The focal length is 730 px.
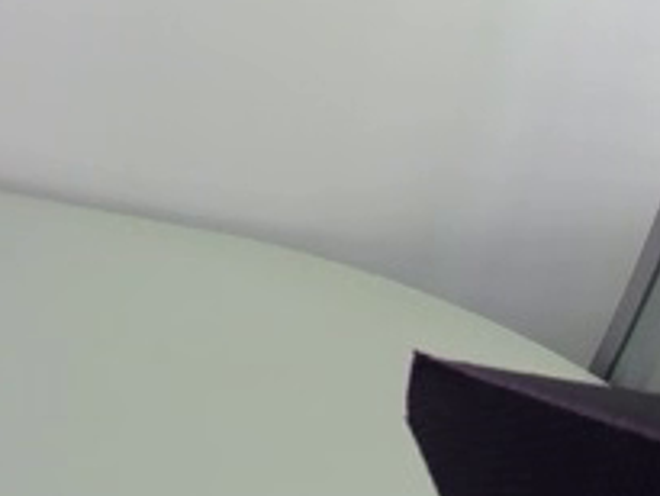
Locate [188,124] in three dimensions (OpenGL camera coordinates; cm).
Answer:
(-15.1, 13.3, -76.8)

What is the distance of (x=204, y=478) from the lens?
43.0 centimetres

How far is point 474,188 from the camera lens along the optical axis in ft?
2.889

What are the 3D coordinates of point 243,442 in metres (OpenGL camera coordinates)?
(-0.055, -0.130, -0.474)

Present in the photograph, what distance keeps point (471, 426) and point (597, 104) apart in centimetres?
86.5

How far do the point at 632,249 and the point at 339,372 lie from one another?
1.893ft

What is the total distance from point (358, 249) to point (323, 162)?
119mm

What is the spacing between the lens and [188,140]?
0.775 m

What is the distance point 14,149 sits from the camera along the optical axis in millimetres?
733

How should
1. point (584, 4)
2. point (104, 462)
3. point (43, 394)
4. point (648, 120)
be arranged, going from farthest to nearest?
1. point (648, 120)
2. point (584, 4)
3. point (43, 394)
4. point (104, 462)

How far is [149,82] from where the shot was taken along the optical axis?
0.740 m

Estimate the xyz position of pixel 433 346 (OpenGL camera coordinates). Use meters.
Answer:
(0.100, -0.094, -0.692)

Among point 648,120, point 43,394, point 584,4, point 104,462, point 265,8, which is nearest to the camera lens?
point 104,462

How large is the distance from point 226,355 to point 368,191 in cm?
33.9

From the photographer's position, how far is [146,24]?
71.4cm

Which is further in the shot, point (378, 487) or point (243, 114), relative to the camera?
point (243, 114)

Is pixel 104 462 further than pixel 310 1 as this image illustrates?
No

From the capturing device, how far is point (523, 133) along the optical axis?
2.845 feet

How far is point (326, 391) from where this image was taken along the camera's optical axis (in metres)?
0.566

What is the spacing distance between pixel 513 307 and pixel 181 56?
1.772 ft

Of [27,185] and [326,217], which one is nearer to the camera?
[27,185]

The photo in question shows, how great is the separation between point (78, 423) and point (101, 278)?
0.206 metres

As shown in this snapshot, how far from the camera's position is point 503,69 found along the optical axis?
827mm
